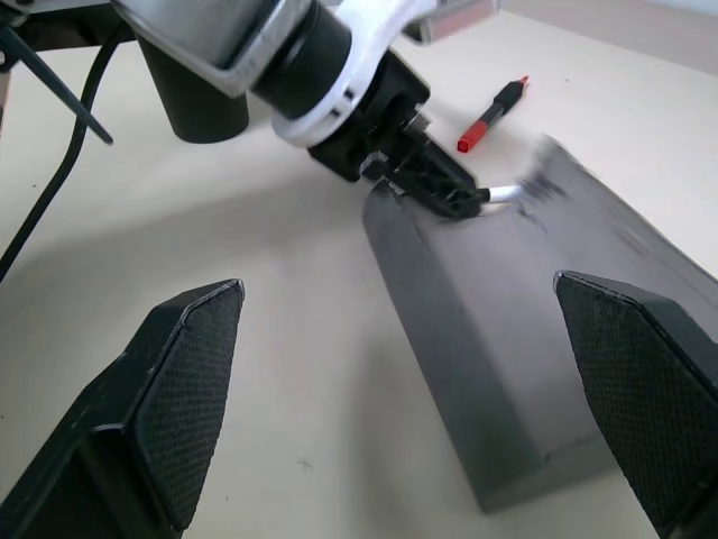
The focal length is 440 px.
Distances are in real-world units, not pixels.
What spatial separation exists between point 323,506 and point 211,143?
27.4cm

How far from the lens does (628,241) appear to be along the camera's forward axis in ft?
0.744

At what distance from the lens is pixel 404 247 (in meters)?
0.237

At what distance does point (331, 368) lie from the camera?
0.192 m

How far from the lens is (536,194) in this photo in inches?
10.50

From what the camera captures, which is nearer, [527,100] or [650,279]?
[650,279]

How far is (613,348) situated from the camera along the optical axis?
7.9 cm

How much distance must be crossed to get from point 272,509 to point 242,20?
0.168 m

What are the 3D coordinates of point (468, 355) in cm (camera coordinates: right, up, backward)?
(4.9, -3.6, -18.7)

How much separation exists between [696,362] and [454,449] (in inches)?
4.61

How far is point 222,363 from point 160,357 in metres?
0.025

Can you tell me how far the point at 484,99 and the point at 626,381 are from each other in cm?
34.5

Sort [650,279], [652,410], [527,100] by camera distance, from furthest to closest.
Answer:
[527,100] → [650,279] → [652,410]

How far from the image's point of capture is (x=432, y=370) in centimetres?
18.8

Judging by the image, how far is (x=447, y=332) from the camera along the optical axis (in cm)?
19.8

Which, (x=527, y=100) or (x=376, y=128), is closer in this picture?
(x=376, y=128)

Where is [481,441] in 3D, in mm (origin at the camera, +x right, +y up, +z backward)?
(48, -64, -164)

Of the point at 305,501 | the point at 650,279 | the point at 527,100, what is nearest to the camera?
the point at 305,501

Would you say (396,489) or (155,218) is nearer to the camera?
(396,489)

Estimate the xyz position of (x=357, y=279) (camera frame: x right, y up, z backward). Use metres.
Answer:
(0.002, -0.005, -0.229)

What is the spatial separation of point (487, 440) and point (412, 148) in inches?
5.13

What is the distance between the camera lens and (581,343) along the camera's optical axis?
9.1 cm

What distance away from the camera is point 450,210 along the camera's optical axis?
0.243 metres
